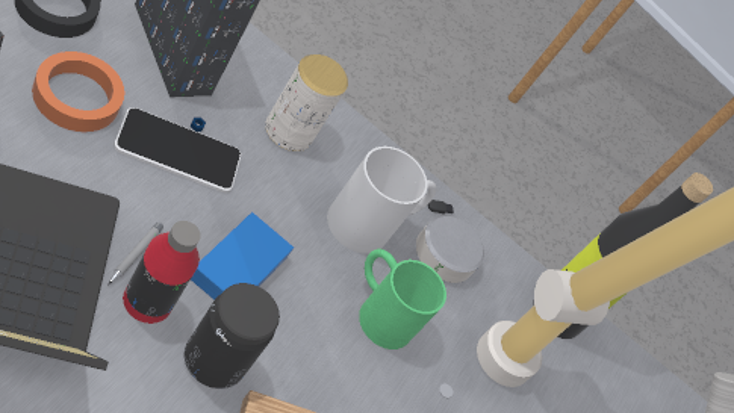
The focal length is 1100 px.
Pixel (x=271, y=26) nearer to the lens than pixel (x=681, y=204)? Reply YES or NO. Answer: NO
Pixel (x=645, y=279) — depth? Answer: Approx. 3.7 ft
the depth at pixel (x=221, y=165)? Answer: Approx. 4.4 ft
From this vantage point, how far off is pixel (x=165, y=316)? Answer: Approx. 3.9 ft
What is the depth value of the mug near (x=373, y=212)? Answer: Approx. 4.3 ft
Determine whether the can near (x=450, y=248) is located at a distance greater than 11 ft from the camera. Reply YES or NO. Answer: NO
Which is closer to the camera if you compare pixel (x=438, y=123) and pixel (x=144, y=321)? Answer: Pixel (x=144, y=321)
